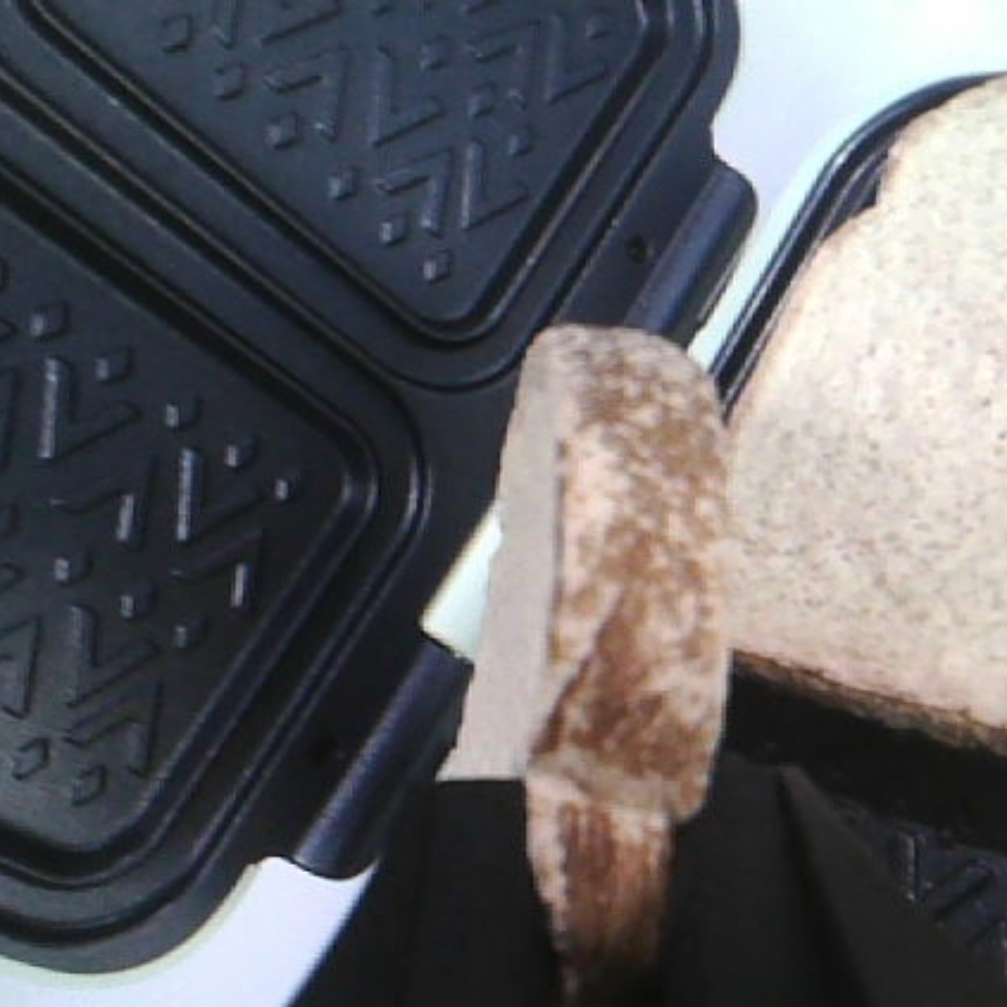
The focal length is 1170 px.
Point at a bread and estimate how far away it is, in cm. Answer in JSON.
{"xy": [598, 684], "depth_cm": 10.4}
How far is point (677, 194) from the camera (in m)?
0.27
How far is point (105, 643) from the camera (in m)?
0.22
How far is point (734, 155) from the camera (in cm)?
27.6
